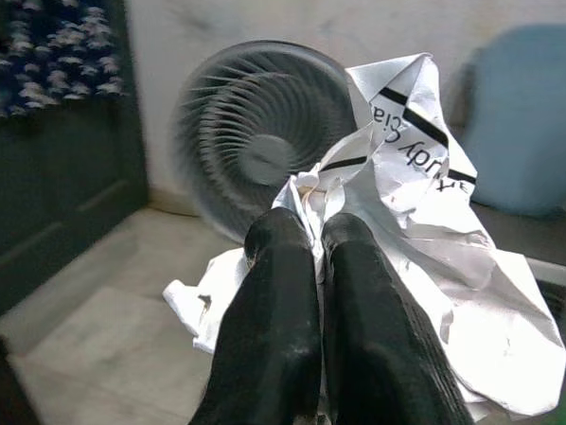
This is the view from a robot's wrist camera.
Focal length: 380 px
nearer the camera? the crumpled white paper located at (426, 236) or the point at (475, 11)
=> the crumpled white paper located at (426, 236)
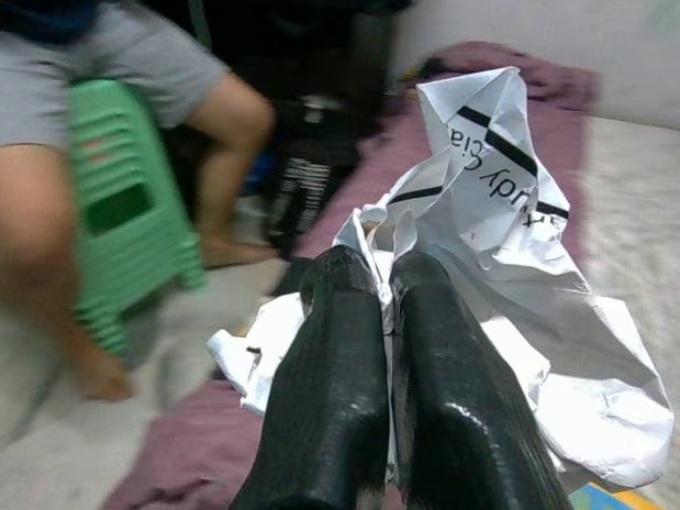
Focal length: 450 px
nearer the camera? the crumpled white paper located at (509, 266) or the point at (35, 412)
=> the crumpled white paper located at (509, 266)
